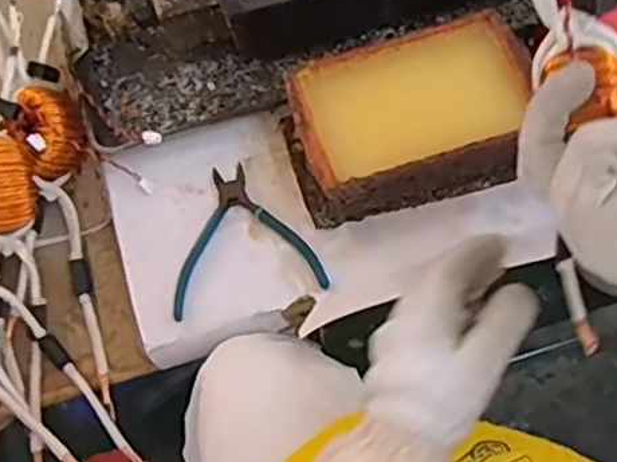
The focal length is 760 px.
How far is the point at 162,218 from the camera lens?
68.7cm

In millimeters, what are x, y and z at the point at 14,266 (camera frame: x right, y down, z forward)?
(-247, 30, 669)

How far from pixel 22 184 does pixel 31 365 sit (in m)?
0.15

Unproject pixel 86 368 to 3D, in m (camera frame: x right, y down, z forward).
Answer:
(-0.185, 0.116, 0.661)

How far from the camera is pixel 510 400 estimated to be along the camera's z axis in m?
1.34

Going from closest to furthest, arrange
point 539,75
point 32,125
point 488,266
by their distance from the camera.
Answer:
1. point 539,75
2. point 488,266
3. point 32,125

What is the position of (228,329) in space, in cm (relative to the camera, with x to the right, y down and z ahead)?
(-6.5, 8.2, 64.5)

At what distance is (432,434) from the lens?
1.335 ft

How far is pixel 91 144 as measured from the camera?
2.285 ft

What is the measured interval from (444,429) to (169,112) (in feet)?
1.44

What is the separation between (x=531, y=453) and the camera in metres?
0.56

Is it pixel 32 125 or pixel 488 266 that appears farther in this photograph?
pixel 32 125

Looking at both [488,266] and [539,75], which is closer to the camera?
[539,75]

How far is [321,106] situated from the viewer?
638mm

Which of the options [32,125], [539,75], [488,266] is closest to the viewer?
[539,75]

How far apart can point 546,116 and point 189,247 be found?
1.192 ft

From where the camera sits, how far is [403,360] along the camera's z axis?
0.43 m

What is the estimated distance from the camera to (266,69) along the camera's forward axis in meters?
0.74

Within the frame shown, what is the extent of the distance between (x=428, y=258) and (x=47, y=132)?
1.139 ft

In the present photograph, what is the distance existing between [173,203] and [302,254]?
0.429 feet

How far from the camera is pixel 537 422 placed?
1326mm
